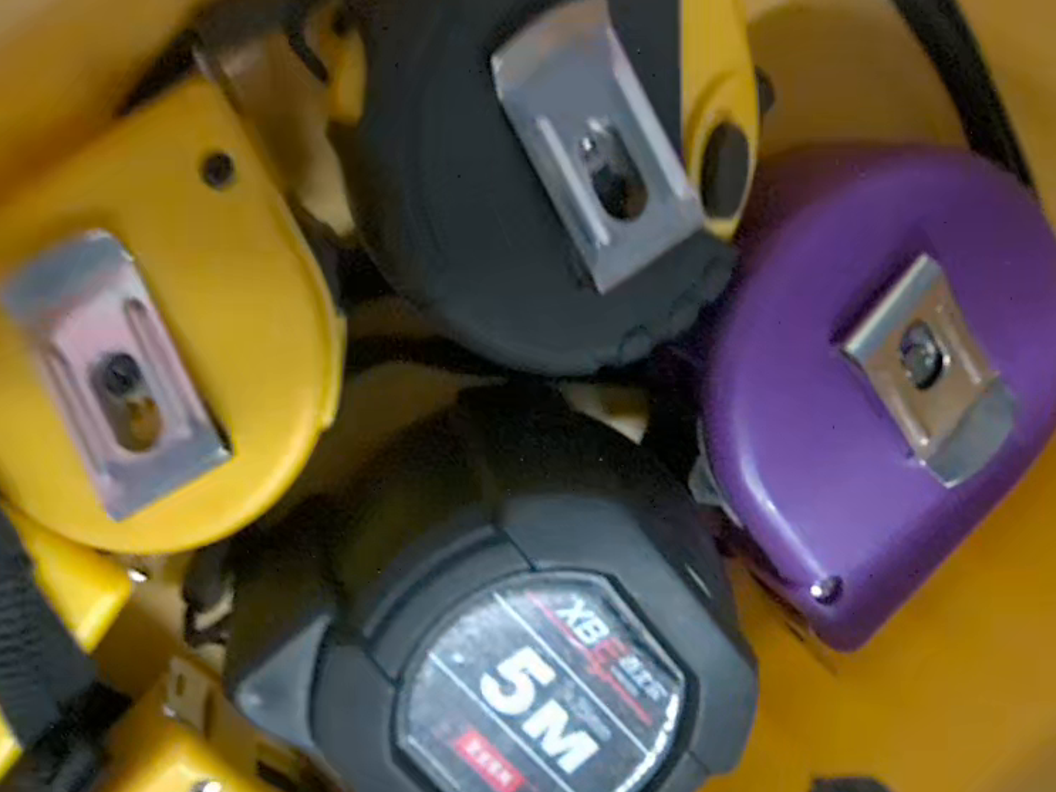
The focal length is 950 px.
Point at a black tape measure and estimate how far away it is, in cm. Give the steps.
Position in the image: (482, 634)
Endpoints: (332, 785), (681, 488)
Span in the image = √((681 − 332)² + (785 − 488)²) = 458 px
Physical span ≈ 6.5 cm
Depth = focal length × physical span / span in the image = 950 × 6.5 / 458 = 13.5 cm
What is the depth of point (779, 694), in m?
0.177
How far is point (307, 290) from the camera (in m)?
0.132
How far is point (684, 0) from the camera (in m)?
0.134
